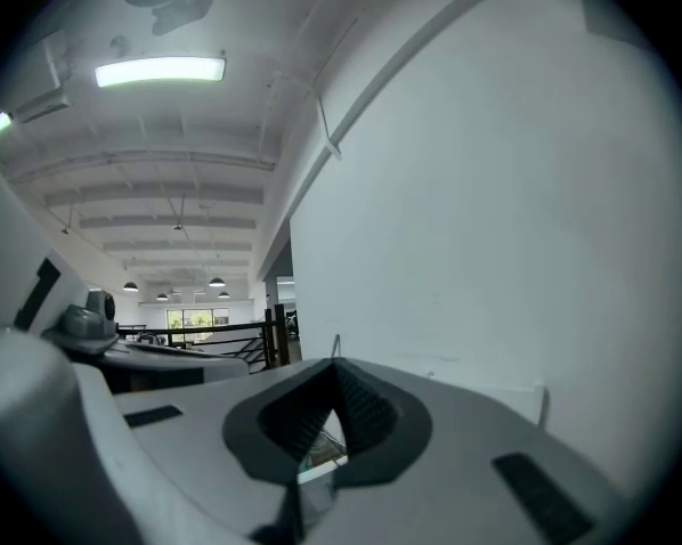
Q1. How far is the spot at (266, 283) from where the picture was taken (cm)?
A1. The range from the camera to the spot at (266, 283) is 451.2 centimetres.

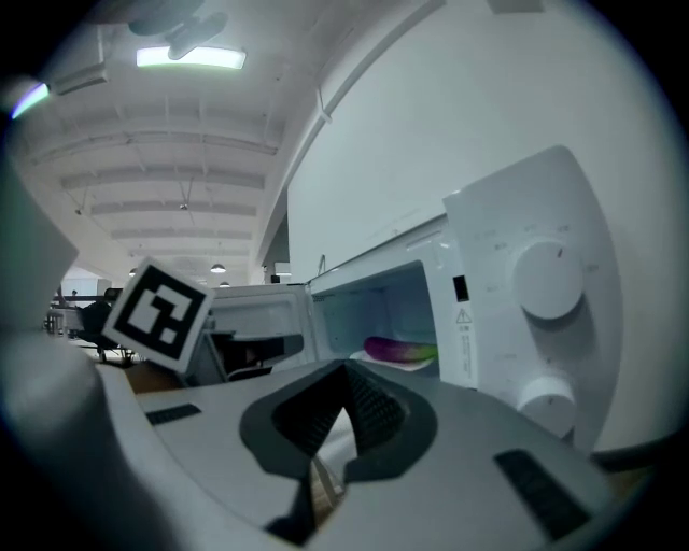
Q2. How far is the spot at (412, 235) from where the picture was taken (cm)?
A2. The range from the camera to the spot at (412, 235) is 15.3 centimetres.

